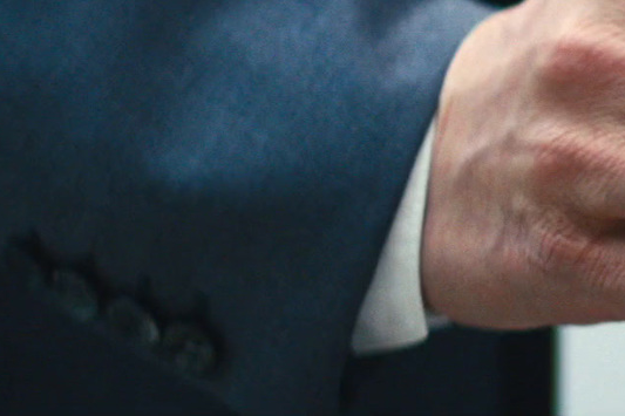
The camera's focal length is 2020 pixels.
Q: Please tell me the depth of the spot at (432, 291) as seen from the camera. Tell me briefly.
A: 55.1 centimeters from the camera.
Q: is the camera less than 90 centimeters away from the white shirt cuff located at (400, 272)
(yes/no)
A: yes
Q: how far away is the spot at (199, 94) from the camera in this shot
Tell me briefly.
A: Somewhere near 55.5 centimeters.
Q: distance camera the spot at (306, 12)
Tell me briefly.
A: 56.3 centimeters from the camera.
